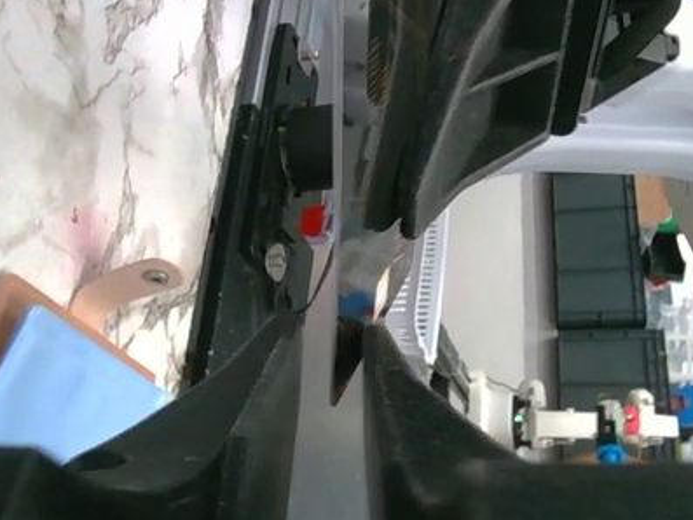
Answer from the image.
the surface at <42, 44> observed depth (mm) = 287
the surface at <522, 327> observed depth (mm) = 2409
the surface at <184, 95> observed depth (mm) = 392
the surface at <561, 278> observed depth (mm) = 2422
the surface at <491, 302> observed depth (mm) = 2489
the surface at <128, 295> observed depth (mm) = 307
